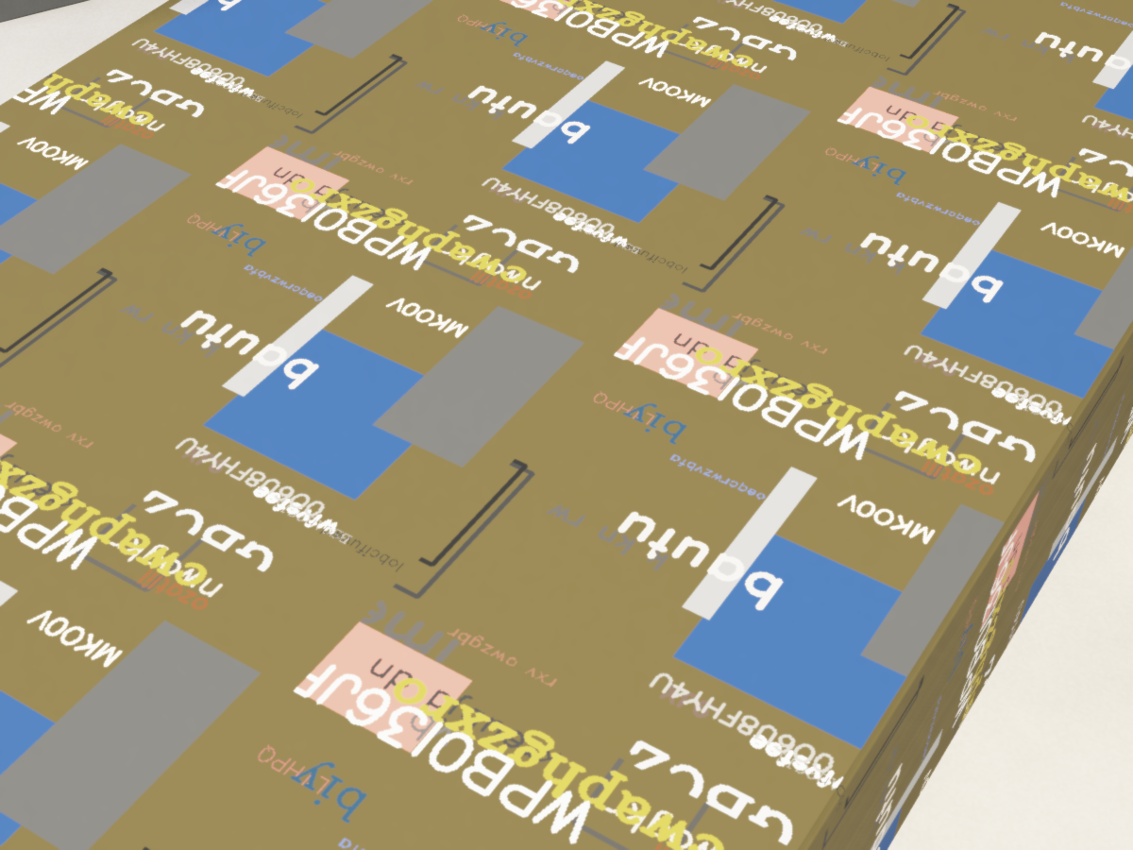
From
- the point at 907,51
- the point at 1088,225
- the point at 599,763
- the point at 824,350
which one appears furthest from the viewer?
the point at 907,51

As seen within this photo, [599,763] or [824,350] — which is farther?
[824,350]

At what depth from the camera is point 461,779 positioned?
215mm

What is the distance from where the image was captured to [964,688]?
274 mm

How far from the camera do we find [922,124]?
321 mm

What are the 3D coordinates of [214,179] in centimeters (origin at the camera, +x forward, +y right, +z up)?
(30.2, -5.8, 4.0)

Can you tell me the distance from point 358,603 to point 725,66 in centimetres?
14.3

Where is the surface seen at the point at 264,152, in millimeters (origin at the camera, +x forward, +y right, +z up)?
(308, -51, 46)

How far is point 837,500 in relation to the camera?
0.252 metres

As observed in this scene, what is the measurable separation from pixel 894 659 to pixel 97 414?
0.116m

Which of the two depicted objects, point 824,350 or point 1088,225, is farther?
point 1088,225

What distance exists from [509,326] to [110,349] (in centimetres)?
5.9

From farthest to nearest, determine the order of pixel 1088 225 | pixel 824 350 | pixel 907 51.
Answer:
pixel 907 51
pixel 1088 225
pixel 824 350

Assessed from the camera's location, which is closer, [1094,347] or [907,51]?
[1094,347]

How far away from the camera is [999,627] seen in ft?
0.923

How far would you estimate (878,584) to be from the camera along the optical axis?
0.240 metres

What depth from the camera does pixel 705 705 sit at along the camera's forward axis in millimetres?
224

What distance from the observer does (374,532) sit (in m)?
0.244

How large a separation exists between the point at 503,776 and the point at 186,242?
114 mm

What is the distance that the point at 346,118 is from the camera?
0.316 meters

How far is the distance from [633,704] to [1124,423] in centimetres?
13.5

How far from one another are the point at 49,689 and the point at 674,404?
0.314 feet

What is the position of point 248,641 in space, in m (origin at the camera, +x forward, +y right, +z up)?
(0.229, -0.040, -0.027)
